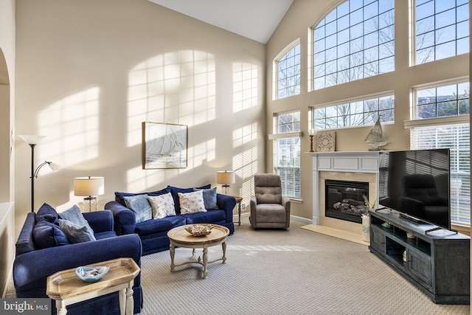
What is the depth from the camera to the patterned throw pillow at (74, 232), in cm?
239.1
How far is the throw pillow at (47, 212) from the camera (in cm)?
296.5
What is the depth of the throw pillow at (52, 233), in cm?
222.7
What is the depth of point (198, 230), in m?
3.36
